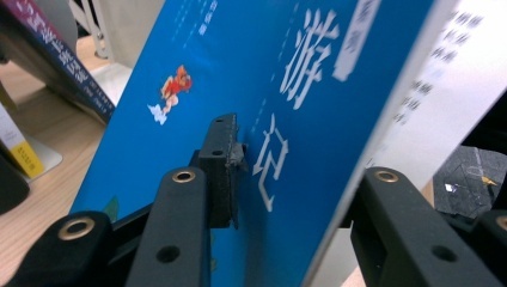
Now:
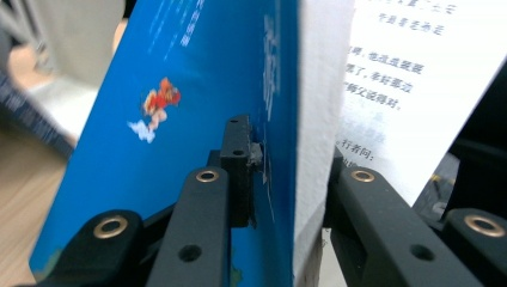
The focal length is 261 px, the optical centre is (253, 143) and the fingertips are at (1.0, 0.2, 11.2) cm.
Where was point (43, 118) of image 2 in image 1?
[102, 91]
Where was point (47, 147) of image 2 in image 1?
[103, 116]
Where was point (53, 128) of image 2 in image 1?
[109, 100]
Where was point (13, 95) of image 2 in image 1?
[81, 69]
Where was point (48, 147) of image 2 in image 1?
[104, 117]
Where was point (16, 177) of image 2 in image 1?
[78, 143]
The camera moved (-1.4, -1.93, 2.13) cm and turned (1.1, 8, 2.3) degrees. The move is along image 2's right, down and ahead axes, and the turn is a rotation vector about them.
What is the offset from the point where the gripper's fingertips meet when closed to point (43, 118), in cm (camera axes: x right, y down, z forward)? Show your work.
In image 1: (102, 91)
Lens distortion: small
With the camera's turn undone = (102, 91) rotated by (-1.1, -8, -2.3) degrees = (47, 99)
Parallax in y = 99 - 118 = -19 px
Pixels from centre = 99 - 143 = -44 px
Depth = (focal length * move down - pixels from centre * move ahead) / parallax = (261 * (-1.93) - (-44) * 2.13) / (-19) = (-503.73 - (-93.72)) / (-19) = -410.01 / (-19) = 21.6 cm
Right of the camera ≈ -17.6 cm
Down from the camera ≈ -2.1 cm
Offset = (right, down, depth) - fingertips = (-17.6, -2.1, 21.6) - (1.0, 0.2, 11.2) = (-18.6, -2.3, 10.4) cm
Would closing now pinch that exact spot? no
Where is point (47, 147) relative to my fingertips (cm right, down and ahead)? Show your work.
In image 1: (103, 116)
Lens distortion: small
With the camera's turn undone = (103, 116) rotated by (-1.1, -8, -2.3) degrees = (49, 126)
Parallax in y = 126 - 147 = -21 px
Pixels from centre = 126 - 143 = -17 px
Depth = (focal length * move down - pixels from centre * move ahead) / parallax = (261 * (-1.93) - (-17) * 2.13) / (-21) = (-503.73 - (-36.21)) / (-21) = -467.52 / (-21) = 22.3 cm
Right of the camera ≈ -17.9 cm
Down from the camera ≈ 0.3 cm
Offset = (right, down, depth) - fingertips = (-17.9, 0.3, 22.3) - (1.0, 0.2, 11.2) = (-18.9, 0.1, 11.1) cm
Would closing now pinch that exact spot? no
